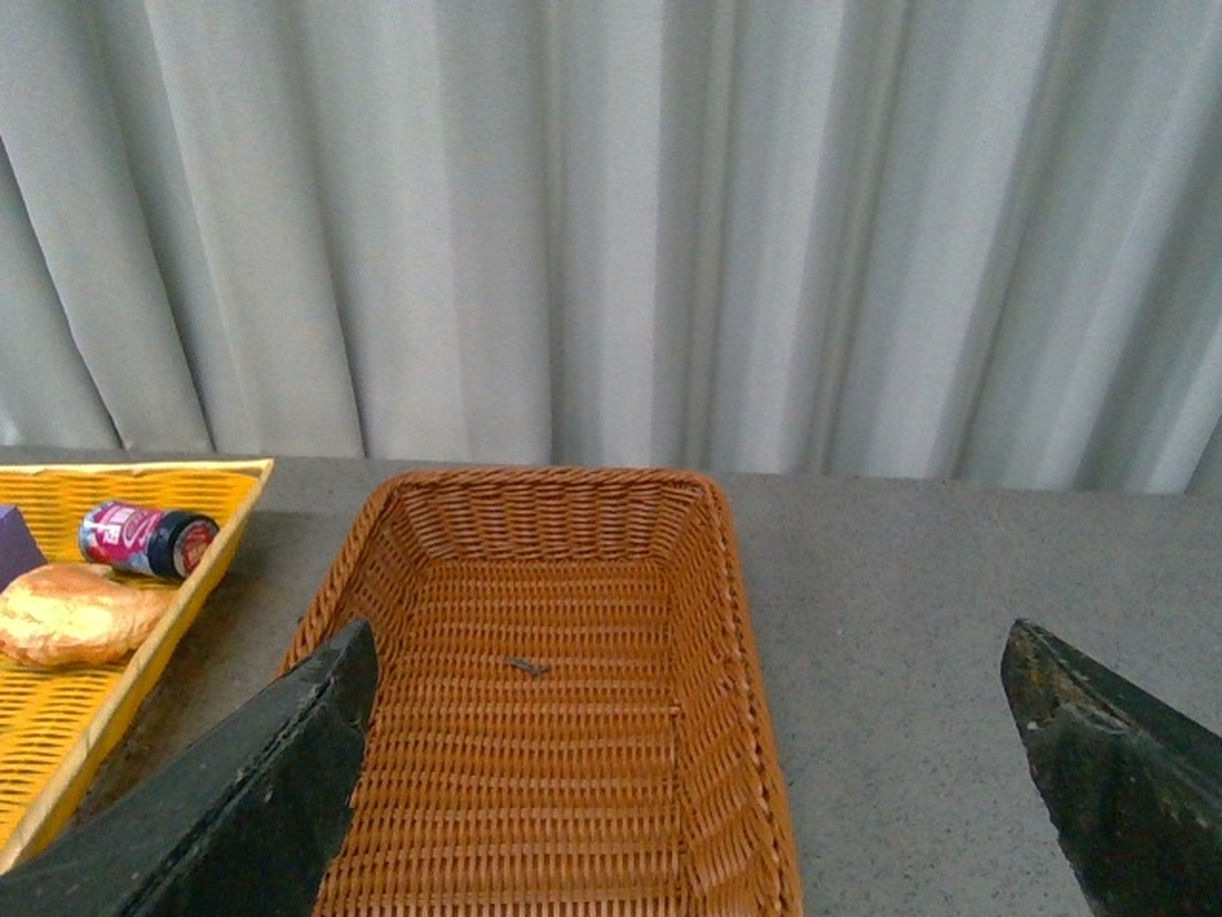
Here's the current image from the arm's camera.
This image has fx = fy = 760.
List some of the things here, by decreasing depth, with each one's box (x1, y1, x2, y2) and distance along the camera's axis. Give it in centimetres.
1. white curtain: [0, 0, 1222, 493], 57.2 cm
2. dark red can: [78, 501, 220, 579], 50.5 cm
3. purple box: [0, 504, 46, 590], 49.5 cm
4. brown wicker basket: [284, 468, 802, 917], 42.2 cm
5. yellow plastic basket: [0, 460, 273, 871], 41.9 cm

